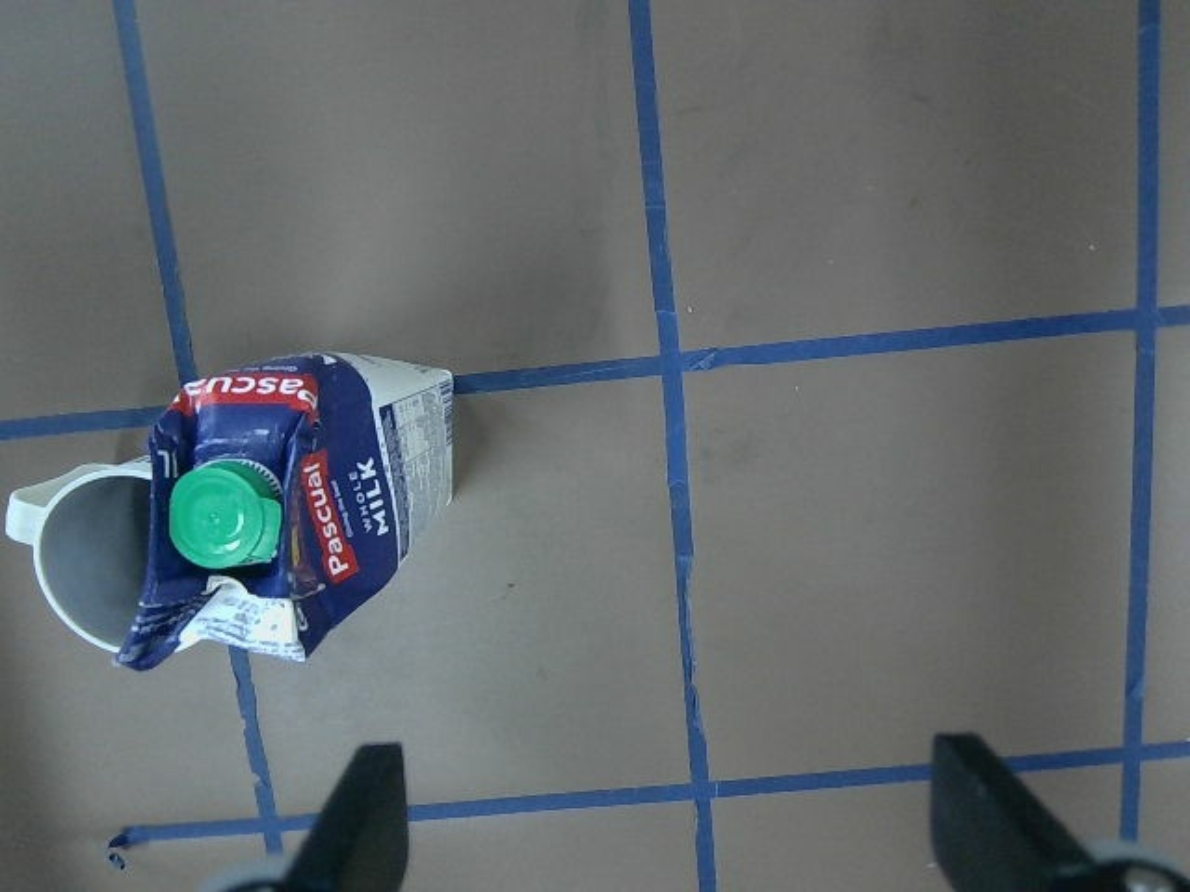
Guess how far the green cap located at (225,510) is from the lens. ~25.1 cm
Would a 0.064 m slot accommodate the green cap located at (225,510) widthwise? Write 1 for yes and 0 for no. 1
